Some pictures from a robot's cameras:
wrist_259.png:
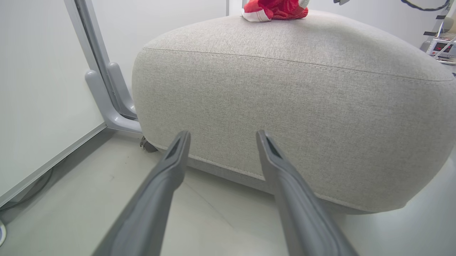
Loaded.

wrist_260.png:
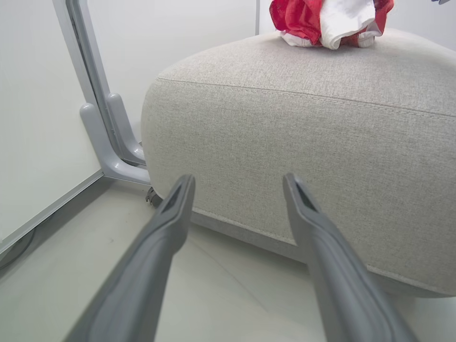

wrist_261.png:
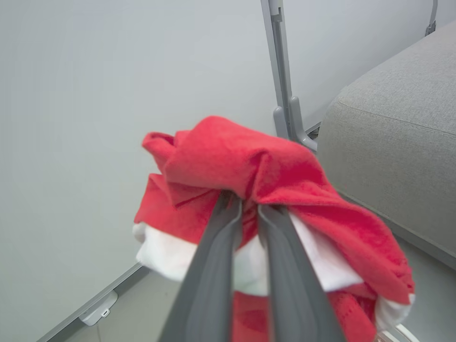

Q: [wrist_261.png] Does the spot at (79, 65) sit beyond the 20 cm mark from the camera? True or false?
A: true
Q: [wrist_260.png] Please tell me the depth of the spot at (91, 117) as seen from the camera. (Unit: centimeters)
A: about 54.5 cm
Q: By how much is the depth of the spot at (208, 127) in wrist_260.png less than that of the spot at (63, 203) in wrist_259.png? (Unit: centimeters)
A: 9.6 cm
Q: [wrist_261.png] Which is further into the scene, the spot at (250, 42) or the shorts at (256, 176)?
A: the spot at (250, 42)
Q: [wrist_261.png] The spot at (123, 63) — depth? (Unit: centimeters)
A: about 44.8 cm
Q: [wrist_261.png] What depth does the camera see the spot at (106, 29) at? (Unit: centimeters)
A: about 41.2 cm
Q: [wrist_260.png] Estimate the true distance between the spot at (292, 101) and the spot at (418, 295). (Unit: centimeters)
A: about 33.2 cm
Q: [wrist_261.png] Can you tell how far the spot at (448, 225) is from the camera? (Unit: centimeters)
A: about 34.2 cm
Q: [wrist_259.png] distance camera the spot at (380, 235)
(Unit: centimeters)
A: about 34.8 cm
